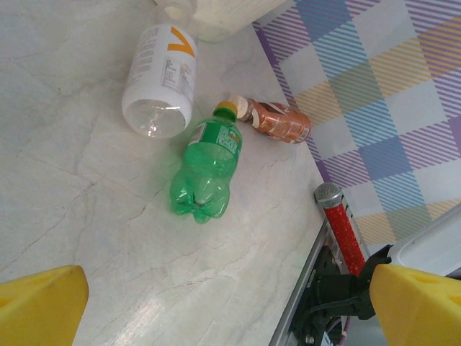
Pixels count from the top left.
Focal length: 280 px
If this photo were flipped horizontally, left to right, would the white-labelled bottle at pixel (157, 99) be on the right or left side of the brown bottle at pixel (284, 124)?
Right
If someone pokes the right side of the brown bottle at pixel (284, 124) from the camera's perspective, does it slide closer or farther with respect to the green bottle at pixel (199, 190)?
Closer
If rows were numbered upward starting from the bottom edge, which of the green bottle at pixel (199, 190) or the brown bottle at pixel (284, 124) would be in a lower-numbered row?
The green bottle
Would turning the camera right swing it toward or away from the white-labelled bottle at pixel (157, 99)?
Away from
